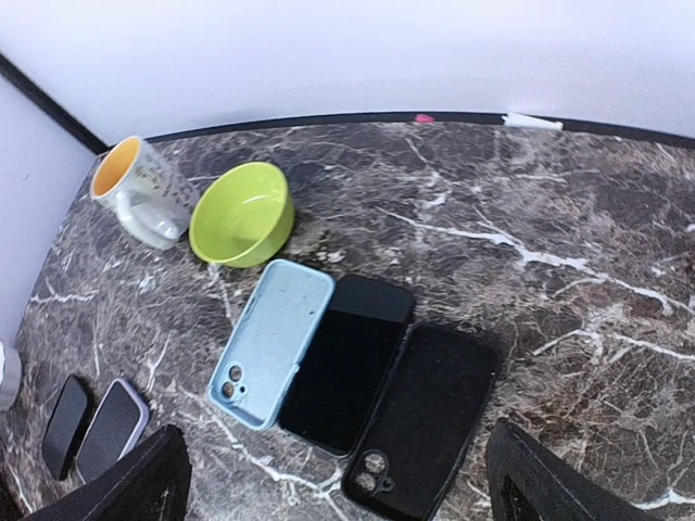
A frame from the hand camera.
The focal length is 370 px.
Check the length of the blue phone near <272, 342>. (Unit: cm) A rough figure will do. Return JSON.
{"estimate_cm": 15}
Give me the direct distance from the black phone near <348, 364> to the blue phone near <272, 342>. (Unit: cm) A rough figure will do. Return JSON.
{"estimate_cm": 8}
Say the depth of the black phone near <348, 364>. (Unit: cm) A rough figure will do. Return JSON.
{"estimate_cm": 29}
